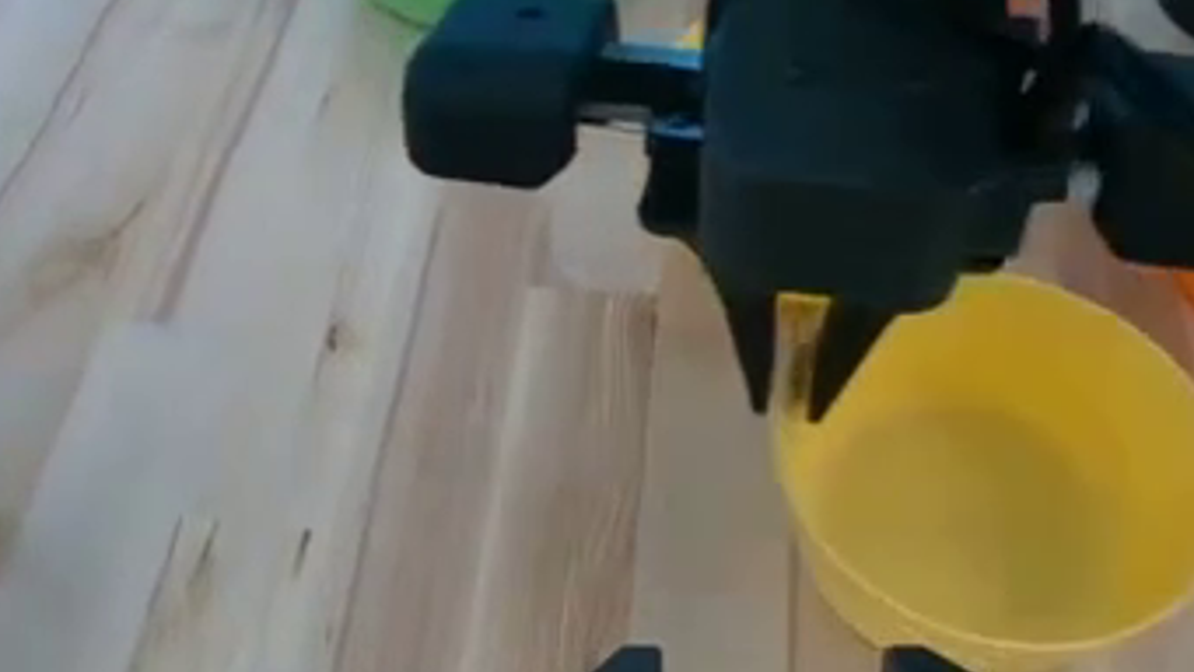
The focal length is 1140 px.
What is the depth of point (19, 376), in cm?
34.9
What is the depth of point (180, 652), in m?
0.30
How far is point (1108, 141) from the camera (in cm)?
22.1
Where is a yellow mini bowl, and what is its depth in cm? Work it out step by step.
Pixel: (1006, 481)
Opposite edges: (829, 597), (1181, 374)
Span in the image = √((1181 - 829)² + (597 - 374)²) = 417 px
Actual span ≈ 11.7 cm
Depth = focal length · actual span / span in the image = 1140 · 11.7 / 417 = 32.0 cm
